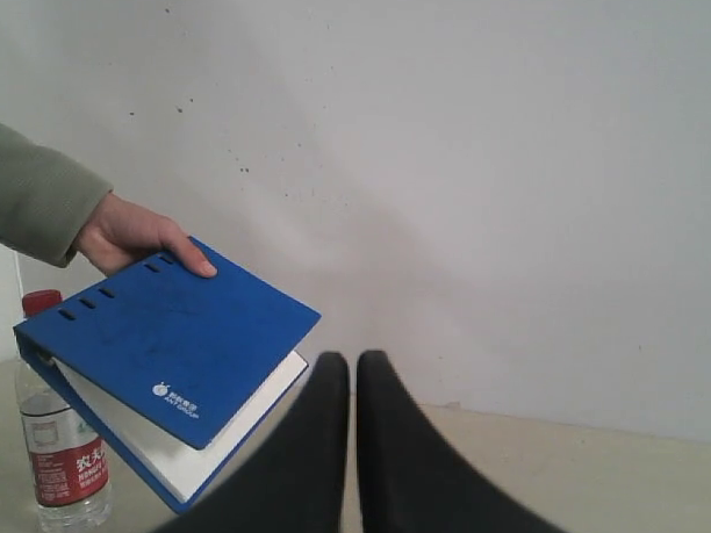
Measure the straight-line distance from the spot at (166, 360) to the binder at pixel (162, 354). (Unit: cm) Around 0.5 centimeters, point to point.
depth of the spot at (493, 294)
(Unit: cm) The spot at (493, 294) sits about 70.5 centimeters away.
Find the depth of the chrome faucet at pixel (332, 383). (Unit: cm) I'd need a view that shows the chrome faucet, and this one doesn't.
